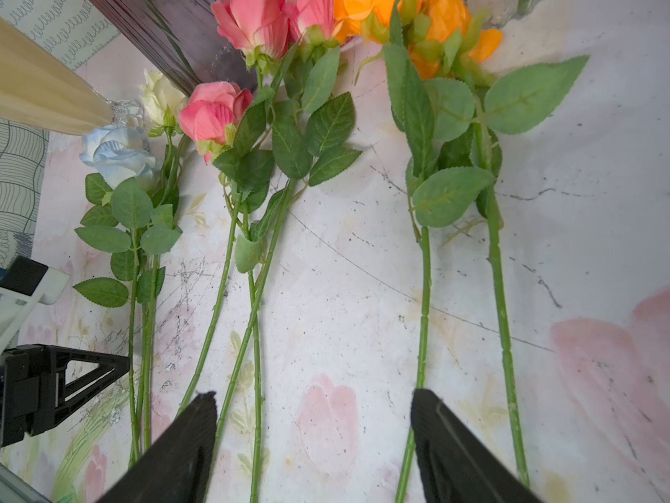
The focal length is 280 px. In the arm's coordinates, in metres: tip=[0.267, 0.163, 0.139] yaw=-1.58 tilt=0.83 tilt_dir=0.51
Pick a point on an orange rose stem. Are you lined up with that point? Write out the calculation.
Orange rose stem: at (425, 229)
Where the gripper would land, going straight down: (396, 360)
Offset right in the picture ~ 0.028 m
Offset up in the picture ~ 0.083 m
Picture right, in the arm's axes = (cos(yaw), sin(yaw)) = (cos(-1.58), sin(-1.58)) = (-0.009, -1.000)
Picture up, in the arm's axes = (-sin(yaw), cos(yaw)) = (1.000, -0.009)
Move = offset right * picture right + offset up * picture up = 0.028 * (-0.009, -1.000) + 0.083 * (1.000, -0.009) = (0.083, -0.029) m
Goal = tip + move = (0.267, 0.163) + (0.083, -0.029) = (0.350, 0.134) m
Length of the move = sqrt(0.083**2 + (-0.029)**2) = 0.088 m
Lined up (within 0.02 m)? 0.088 >= 0.02, so no
